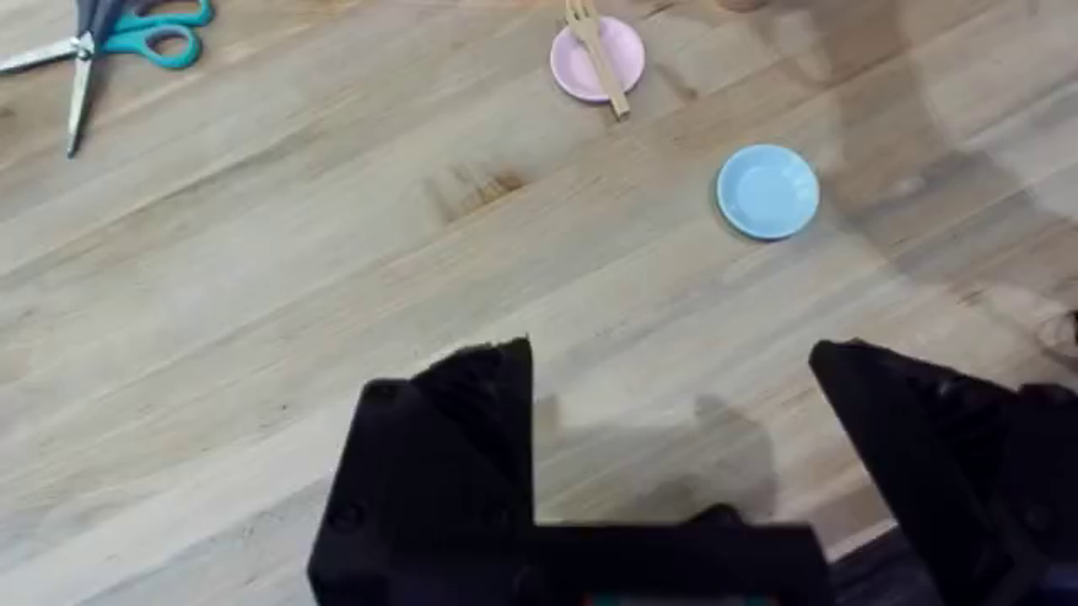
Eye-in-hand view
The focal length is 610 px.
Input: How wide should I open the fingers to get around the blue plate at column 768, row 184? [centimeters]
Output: 7.8 centimeters
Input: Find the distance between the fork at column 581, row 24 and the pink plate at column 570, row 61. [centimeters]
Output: 3.3 centimeters
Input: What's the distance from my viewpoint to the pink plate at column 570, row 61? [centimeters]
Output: 52.4 centimeters
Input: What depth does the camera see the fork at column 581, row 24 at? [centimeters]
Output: 52.3 centimeters
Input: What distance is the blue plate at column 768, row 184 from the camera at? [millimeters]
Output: 492 millimeters
